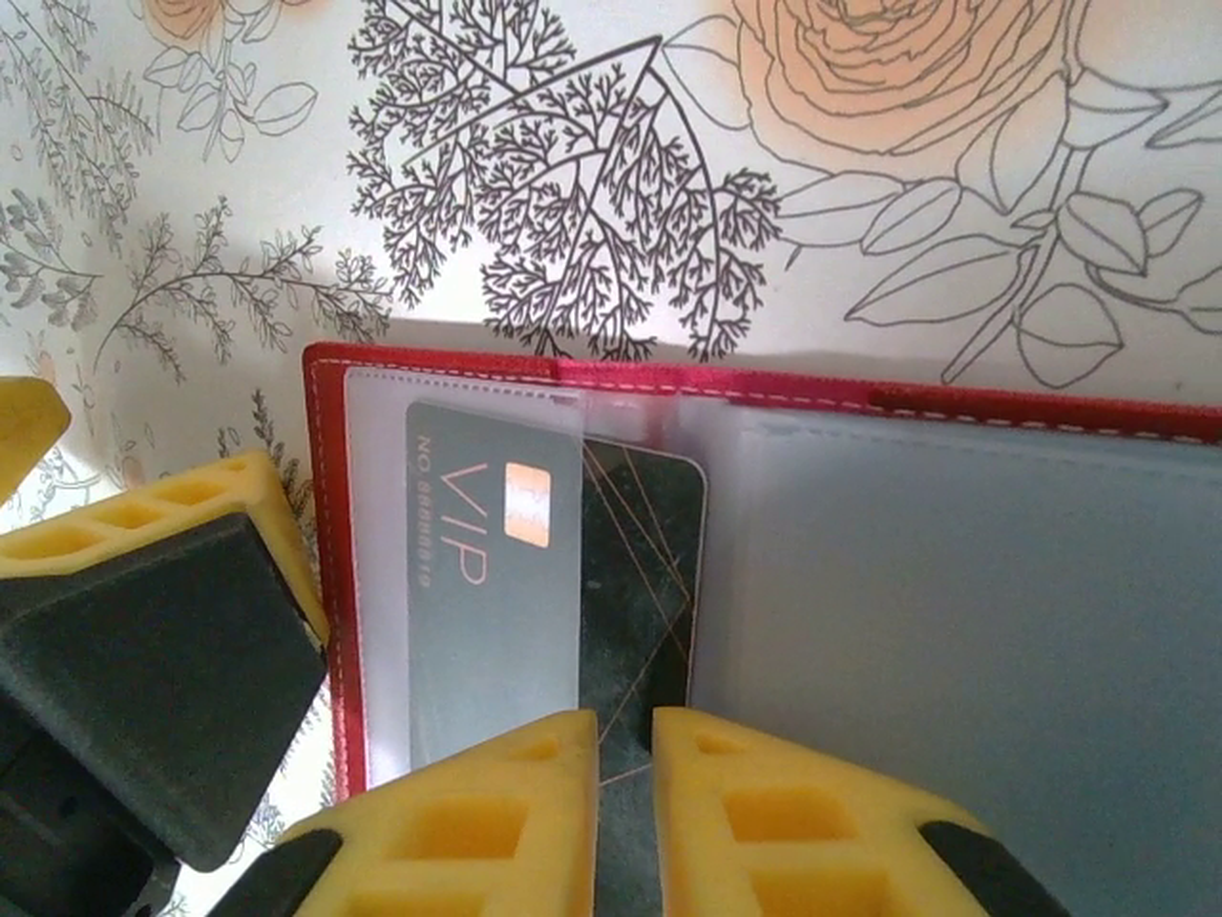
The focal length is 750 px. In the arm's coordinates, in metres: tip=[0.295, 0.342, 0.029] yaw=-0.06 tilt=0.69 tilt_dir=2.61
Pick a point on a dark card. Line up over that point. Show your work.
Dark card: at (640, 574)
Where the gripper would land: (669, 711)
Error right in the image ≈ -0.004 m
Error up in the image ≈ 0.019 m
Image right, in the arm's axes = (cos(yaw), sin(yaw)) = (cos(-0.06), sin(-0.06)) = (0.998, -0.060)
Image up, in the arm's axes = (-sin(yaw), cos(yaw)) = (0.060, 0.998)
Move = error right × image right + error up × image up = -0.004 × (0.998, -0.060) + 0.019 × (0.060, 0.998) = (-0.003, 0.019) m
Target = tip + move = (0.295, 0.342) + (-0.003, 0.019) = (0.292, 0.361) m
Distance to move = √((-0.003)² + 0.019²) = 0.019 m
Lined up before moving (within 0.02 m)? 0.019 < 0.02, so yes
